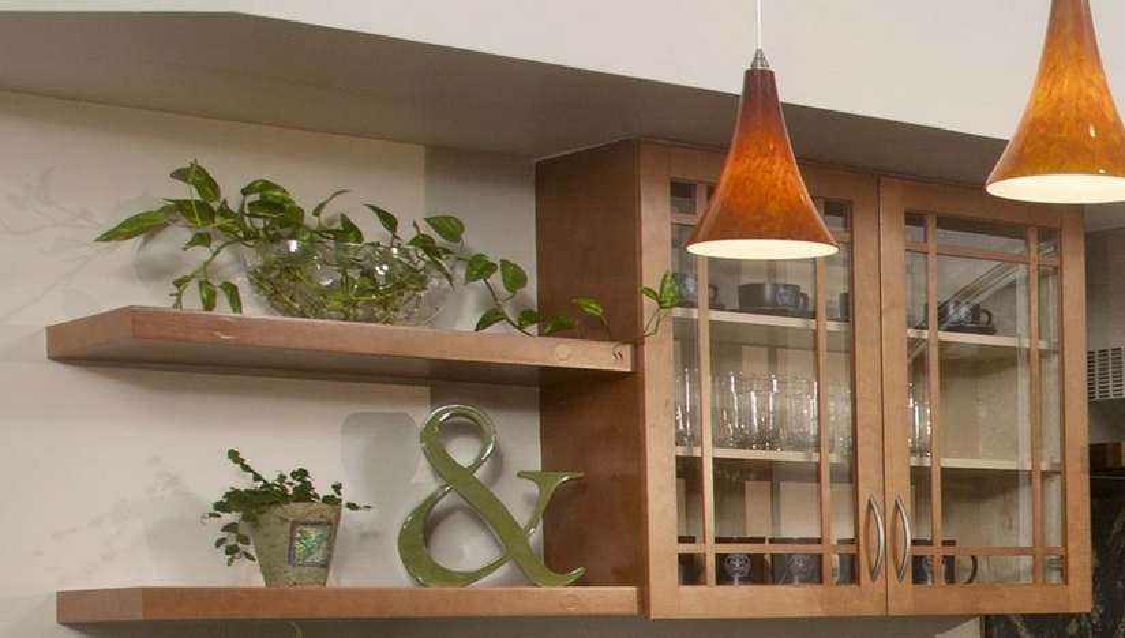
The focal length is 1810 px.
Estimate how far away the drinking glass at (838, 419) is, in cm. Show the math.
Opposite edges: (839, 380), (841, 458)
Actual size ≈ 14.2 cm
Size in the image = √((841 − 839)² + (458 − 380)²) = 78 px
Distance = focal length × actual size ÷ size in the image = 1810 × 14.2 ÷ 78 = 329.5 cm
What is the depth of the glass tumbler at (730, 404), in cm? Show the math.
Opposite edges: (726, 371), (730, 447)
Actual size ≈ 13.3 cm
Size in the image = √((730 − 726)² + (447 − 371)²) = 76 px
Distance = focal length × actual size ÷ size in the image = 1810 × 13.3 ÷ 76 = 316.8 cm
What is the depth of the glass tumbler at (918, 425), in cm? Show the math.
Opposite edges: (918, 399), (919, 456)
Actual size ≈ 10.7 cm
Size in the image = √((919 − 918)² + (456 − 399)²) = 57 px
Distance = focal length × actual size ÷ size in the image = 1810 × 10.7 ÷ 57 = 339.8 cm
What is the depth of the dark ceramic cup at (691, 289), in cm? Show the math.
Opposite edges: (676, 287), (718, 288)
Actual size ≈ 7.2 cm
Size in the image = √((718 − 676)² + (288 − 287)²) = 42 px
Distance = focal length × actual size ÷ size in the image = 1810 × 7.2 ÷ 42 = 310.3 cm
